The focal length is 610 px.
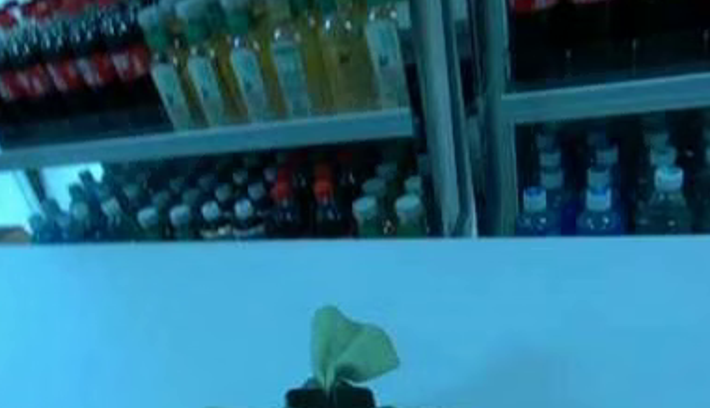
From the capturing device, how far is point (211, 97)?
3.323ft

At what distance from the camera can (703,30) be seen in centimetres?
88.1

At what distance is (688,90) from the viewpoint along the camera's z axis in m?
0.858

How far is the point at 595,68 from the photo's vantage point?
924 mm
